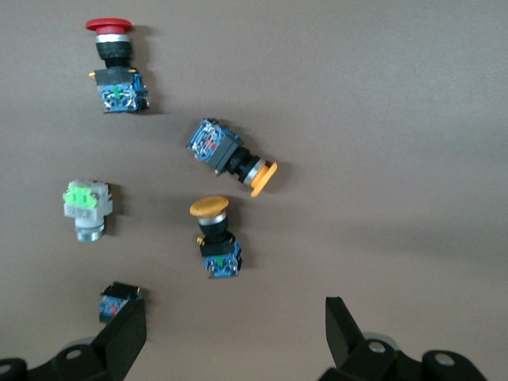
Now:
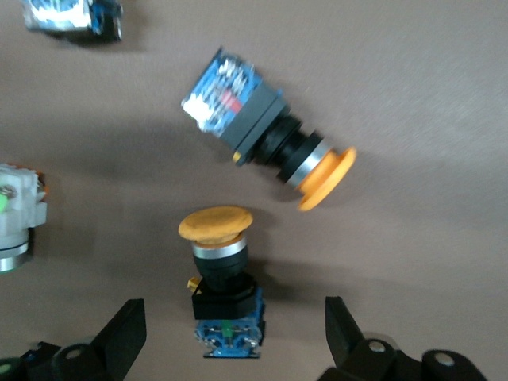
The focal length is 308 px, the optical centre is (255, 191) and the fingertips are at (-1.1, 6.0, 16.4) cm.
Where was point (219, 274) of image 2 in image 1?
[212, 232]
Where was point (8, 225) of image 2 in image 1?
[97, 214]
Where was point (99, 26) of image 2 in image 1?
[139, 106]
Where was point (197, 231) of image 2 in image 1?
[199, 211]
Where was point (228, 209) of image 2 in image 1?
[215, 198]
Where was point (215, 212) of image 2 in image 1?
[208, 200]
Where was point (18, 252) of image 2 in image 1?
[100, 229]
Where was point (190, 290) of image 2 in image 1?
[199, 242]
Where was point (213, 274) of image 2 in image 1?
[209, 232]
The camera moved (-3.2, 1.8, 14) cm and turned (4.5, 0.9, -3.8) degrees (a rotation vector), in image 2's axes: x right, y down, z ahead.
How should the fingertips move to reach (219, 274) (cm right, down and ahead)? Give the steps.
Same point in image 1: (212, 232)
Lens distortion: small
With the camera's turn undone = (212, 232) rotated by (-4.5, -0.9, 3.8) degrees = (203, 254)
Disparity in y = 254 - 274 = -20 px
Pixels from centre = 254 - 191 = 63 px
Depth = (focal length · move down - pixels from centre · move ahead) / disparity = (308 · 1.8 - 63 · 14) / (-20) = (554.4 - 882) / (-20) = -327.6 / (-20) = 16.4 cm
Right of the camera = (x - centre x) · depth / focal length = (219 - 255) · 16.4 / 308 = -1.9 cm
Down from the camera = (y - centre y) · depth / focal length = (274 - 191) · 16.4 / 308 = 4.4 cm
Offset = (right, down, depth) - fingertips = (-1.9, 4.4, 16.4) - (-1.1, 6.0, 16.4) = (-0.8, -1.6, 0.0) cm
Between the fingers? maybe
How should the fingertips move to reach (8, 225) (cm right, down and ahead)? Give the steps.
Same point in image 1: (97, 214)
Lens distortion: small
With the camera's turn undone = (97, 214) rotated by (-4.5, -0.9, 3.8) degrees = (88, 228)
Disparity in x = 88 - 8 = 80 px
Pixels from centre = 88 - 255 = -167 px
Depth = (focal length · move right - pixels from centre · move ahead) / disparity = (308 · (-3.2) - (-167) · 14) / 80 = (-985.6 - (-2338)) / 80 = 1352.4 / 80 = 16.9 cm
Right of the camera ≈ -13.8 cm
Down from the camera ≈ 1.8 cm
Offset = (right, down, depth) - fingertips = (-13.8, 1.8, 16.9) - (-1.1, 6.0, 16.4) = (-12.7, -4.2, 0.5) cm
Between the fingers? no
